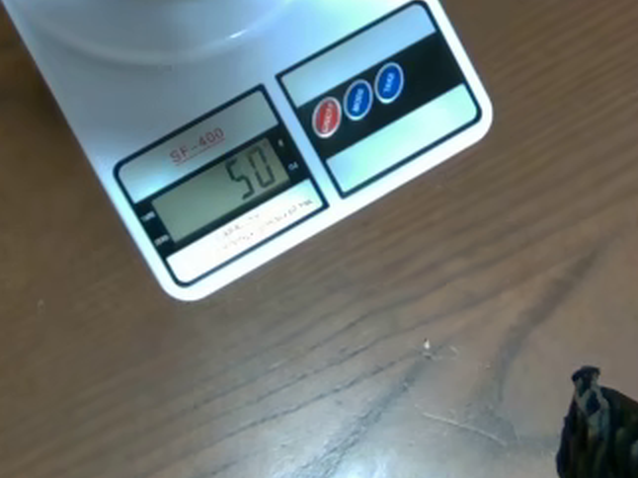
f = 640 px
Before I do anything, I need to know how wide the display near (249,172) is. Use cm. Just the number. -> 1.8
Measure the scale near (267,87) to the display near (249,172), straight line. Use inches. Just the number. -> 1.3
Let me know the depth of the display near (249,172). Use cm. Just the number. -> 25.2
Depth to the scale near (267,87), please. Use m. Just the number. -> 0.251
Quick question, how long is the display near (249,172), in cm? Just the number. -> 5.1
